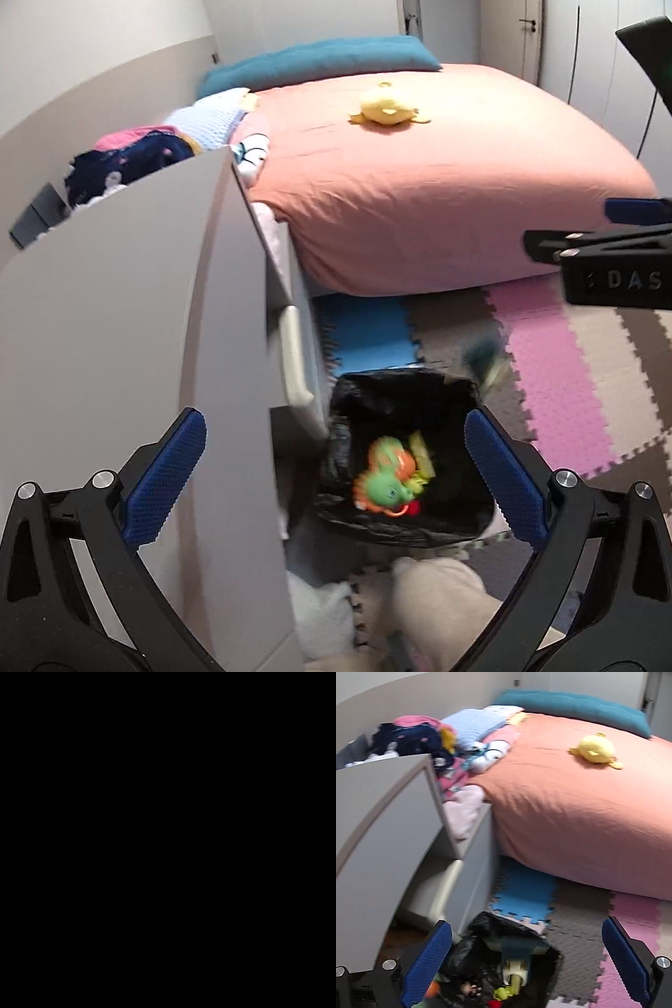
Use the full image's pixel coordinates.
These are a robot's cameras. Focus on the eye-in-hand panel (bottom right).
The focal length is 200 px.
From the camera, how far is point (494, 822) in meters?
0.80

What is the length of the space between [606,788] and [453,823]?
590 mm

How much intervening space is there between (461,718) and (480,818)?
1.897 ft

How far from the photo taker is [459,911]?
0.62 m

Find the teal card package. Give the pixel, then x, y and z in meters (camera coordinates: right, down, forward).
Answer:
(515,947), at (0.034, 0.379, 0.655)

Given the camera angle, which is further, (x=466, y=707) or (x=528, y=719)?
(x=528, y=719)

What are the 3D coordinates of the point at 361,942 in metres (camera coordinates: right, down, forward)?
(-0.234, 0.148, 0.232)

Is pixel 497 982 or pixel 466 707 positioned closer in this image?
pixel 497 982

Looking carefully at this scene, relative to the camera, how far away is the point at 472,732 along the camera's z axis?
0.80m

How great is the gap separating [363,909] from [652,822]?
2.865ft

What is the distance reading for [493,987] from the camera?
2.113ft

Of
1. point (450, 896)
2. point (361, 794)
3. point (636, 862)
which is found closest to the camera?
point (361, 794)

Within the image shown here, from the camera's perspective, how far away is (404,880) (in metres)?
0.35

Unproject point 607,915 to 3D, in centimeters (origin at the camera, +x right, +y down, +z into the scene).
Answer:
(48.8, 34.8, 82.1)

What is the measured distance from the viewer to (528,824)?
29.72 inches

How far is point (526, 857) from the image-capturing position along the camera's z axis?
87.5 cm

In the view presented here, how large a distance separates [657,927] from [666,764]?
3.321ft

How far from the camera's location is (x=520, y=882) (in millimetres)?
996
